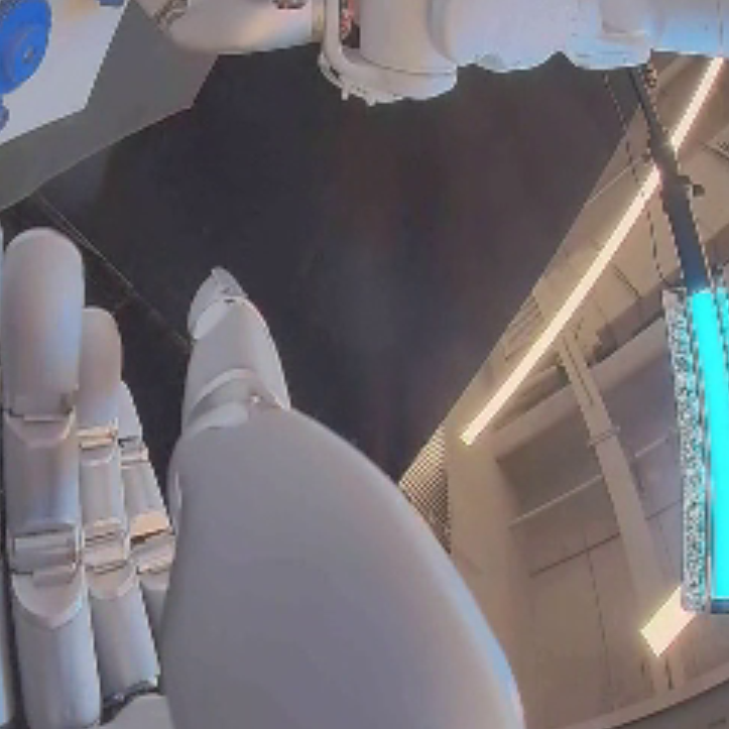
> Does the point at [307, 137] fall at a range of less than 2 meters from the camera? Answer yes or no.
Yes.
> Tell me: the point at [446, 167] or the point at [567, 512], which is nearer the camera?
The point at [446, 167].
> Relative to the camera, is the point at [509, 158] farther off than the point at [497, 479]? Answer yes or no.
No.
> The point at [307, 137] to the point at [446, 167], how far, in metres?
0.40 meters.
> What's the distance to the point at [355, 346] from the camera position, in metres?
1.24 meters.
